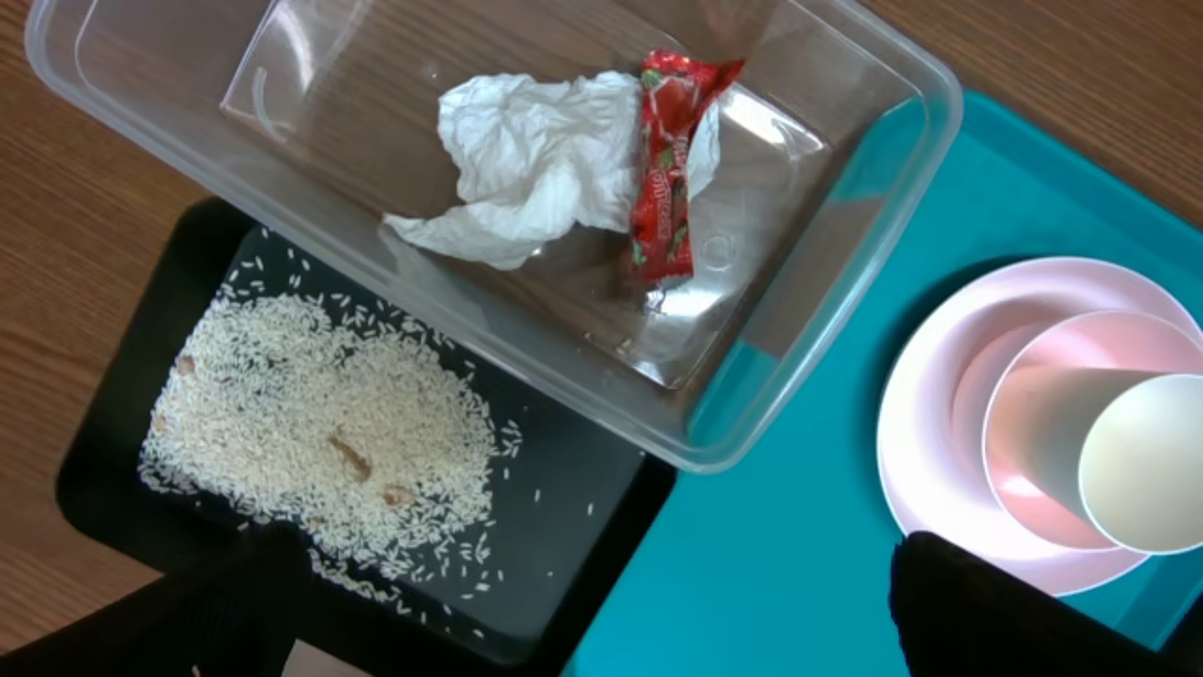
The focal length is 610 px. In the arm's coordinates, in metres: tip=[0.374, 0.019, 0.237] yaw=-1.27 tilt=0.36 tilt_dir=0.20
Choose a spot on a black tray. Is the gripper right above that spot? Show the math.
Black tray: pixel (578, 463)
Where the gripper would land: (586, 382)
Error right in the image: about -0.003 m
Error up in the image: about -0.060 m
Image right, in the arm's axes = (cos(yaw), sin(yaw)) = (cos(-1.27), sin(-1.27)) = (0.296, -0.955)
Image up, in the arm's axes = (-sin(yaw), cos(yaw)) = (0.955, 0.296)
Move = error right * image right + error up * image up = -0.003 * (0.296, -0.955) + (-0.060) * (0.955, 0.296) = (-0.058, -0.015) m
Target = tip + move = (0.374, 0.019) + (-0.058, -0.015) = (0.316, 0.004) m
Distance to move = sqrt((-0.058)^2 + (-0.015)^2) = 0.060 m
Lined up (within 0.02 m)? 0.060 >= 0.02, so no
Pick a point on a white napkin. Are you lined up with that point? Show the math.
White napkin: pixel (540, 140)
Where the gripper would land: (586, 382)
Error right in the image: about -0.022 m
Error up in the image: about 0.106 m
Image right, in the arm's axes = (cos(yaw), sin(yaw)) = (cos(-1.27), sin(-1.27)) = (0.296, -0.955)
Image up, in the arm's axes = (-sin(yaw), cos(yaw)) = (0.955, 0.296)
Move = error right * image right + error up * image up = -0.022 * (0.296, -0.955) + 0.106 * (0.955, 0.296) = (0.095, 0.052) m
Target = tip + move = (0.374, 0.019) + (0.095, 0.052) = (0.469, 0.071) m
Distance to move = sqrt(0.095^2 + 0.052^2) = 0.108 m
Lined up (within 0.02 m)? 0.108 >= 0.02, so no
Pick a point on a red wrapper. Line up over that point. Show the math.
Red wrapper: pixel (687, 83)
Where the gripper would land: (586, 382)
Error right in the image: about 0.048 m
Error up in the image: about 0.139 m
Image right, in the arm's axes = (cos(yaw), sin(yaw)) = (cos(-1.27), sin(-1.27)) = (0.296, -0.955)
Image up, in the arm's axes = (-sin(yaw), cos(yaw)) = (0.955, 0.296)
Move = error right * image right + error up * image up = 0.048 * (0.296, -0.955) + 0.139 * (0.955, 0.296) = (0.147, -0.005) m
Target = tip + move = (0.374, 0.019) + (0.147, -0.005) = (0.521, 0.014) m
Distance to move = sqrt(0.147^2 + (-0.005)^2) = 0.147 m
Lined up to begin with (within 0.02 m)? 0.147 >= 0.02, so no
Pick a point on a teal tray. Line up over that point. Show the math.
Teal tray: pixel (749, 593)
Where the gripper would land: (586, 382)
Error right in the image: about 0.097 m
Error up in the image: about -0.137 m
Image right, in the arm's axes = (cos(yaw), sin(yaw)) = (cos(-1.27), sin(-1.27)) = (0.296, -0.955)
Image up, in the arm's axes = (-sin(yaw), cos(yaw)) = (0.955, 0.296)
Move = error right * image right + error up * image up = 0.097 * (0.296, -0.955) + (-0.137) * (0.955, 0.296) = (-0.102, -0.133) m
Target = tip + move = (0.374, 0.019) + (-0.102, -0.133) = (0.272, -0.114) m
Distance to move = sqrt((-0.102)^2 + (-0.133)^2) = 0.168 m
Lined up to begin with (within 0.02 m)? 0.168 >= 0.02, so no
